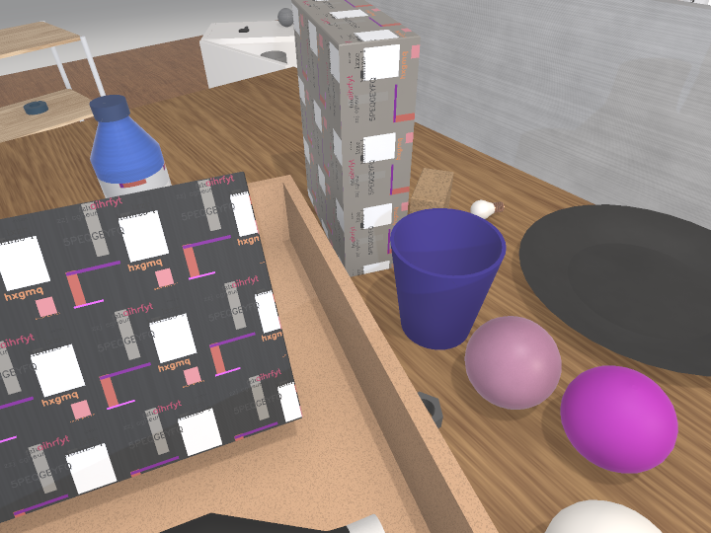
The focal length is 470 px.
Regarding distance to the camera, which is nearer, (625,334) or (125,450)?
(125,450)

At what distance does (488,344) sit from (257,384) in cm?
15.9

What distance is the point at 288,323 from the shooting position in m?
0.42

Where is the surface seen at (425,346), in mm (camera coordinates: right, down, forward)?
(59, 68, 402)

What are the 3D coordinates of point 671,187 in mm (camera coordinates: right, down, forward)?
(387, -97, 583)

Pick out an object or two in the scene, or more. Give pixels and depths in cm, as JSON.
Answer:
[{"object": "cup", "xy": [445, 252], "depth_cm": 41.4}, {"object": "ball", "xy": [513, 362], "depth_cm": 31.8}, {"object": "bulb", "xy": [486, 208], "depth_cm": 52.7}]

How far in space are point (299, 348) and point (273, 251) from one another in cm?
13.7

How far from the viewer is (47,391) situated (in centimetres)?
26.5

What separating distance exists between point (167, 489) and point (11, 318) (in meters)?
0.15

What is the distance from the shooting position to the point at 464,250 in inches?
15.94

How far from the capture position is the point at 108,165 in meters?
0.42

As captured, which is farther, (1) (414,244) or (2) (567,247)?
(2) (567,247)

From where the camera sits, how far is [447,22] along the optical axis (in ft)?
2.41

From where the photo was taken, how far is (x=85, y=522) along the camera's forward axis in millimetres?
296

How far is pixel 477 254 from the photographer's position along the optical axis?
1.298 ft

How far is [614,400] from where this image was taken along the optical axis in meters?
0.29

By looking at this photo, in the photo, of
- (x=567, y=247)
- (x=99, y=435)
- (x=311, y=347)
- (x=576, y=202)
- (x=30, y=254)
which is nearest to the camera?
(x=30, y=254)

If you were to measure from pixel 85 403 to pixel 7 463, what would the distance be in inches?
1.99
